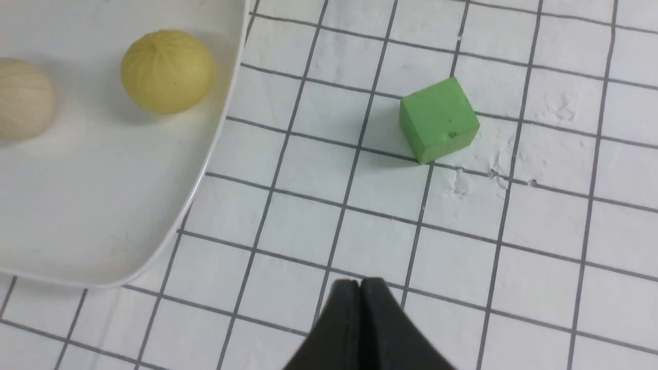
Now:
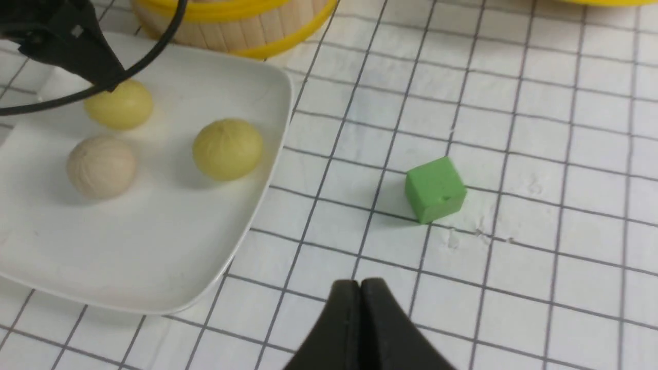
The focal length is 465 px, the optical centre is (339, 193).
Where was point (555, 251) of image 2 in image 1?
[589, 195]
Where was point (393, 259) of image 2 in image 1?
[385, 209]
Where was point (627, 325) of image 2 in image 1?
out of view
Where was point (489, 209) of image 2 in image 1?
[506, 143]
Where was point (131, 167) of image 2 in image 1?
[46, 100]
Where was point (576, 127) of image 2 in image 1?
[618, 30]
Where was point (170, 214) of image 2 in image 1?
[105, 158]
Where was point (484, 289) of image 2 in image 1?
[499, 245]
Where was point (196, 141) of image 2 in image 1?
[123, 64]
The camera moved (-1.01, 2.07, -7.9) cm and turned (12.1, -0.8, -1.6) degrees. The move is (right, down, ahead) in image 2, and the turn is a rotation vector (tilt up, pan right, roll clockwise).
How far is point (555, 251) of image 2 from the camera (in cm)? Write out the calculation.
Same point in image 1: (589, 195)
Lens distortion: small
Corrected for the turn = (589, 195) rotated by (-12.1, 0.8, 1.6) degrees = (602, 303)
Shift in y = 303 - 251 = 52 px
Pixels from centre = 303 - 193 = 110 px
Depth = (focal length · move down - pixels from centre · move ahead) / shift = (465 · 2.07 - 110 · (-7.9)) / 52 = (962.55 - (-869)) / 52 = 1831.55 / 52 = 35.2 cm
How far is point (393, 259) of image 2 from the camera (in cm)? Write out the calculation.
Same point in image 1: (385, 209)
Lens distortion: small
Corrected for the turn = (385, 209) rotated by (-12.1, 0.8, 1.6) degrees = (391, 311)
Shift in y = 311 - 259 = 52 px
Pixels from centre = 311 - 193 = 118 px
Depth = (focal length · move down - pixels from centre · move ahead) / shift = (465 · 2.07 - 118 · (-7.9)) / 52 = (962.55 - (-932.2)) / 52 = 1894.75 / 52 = 36.4 cm
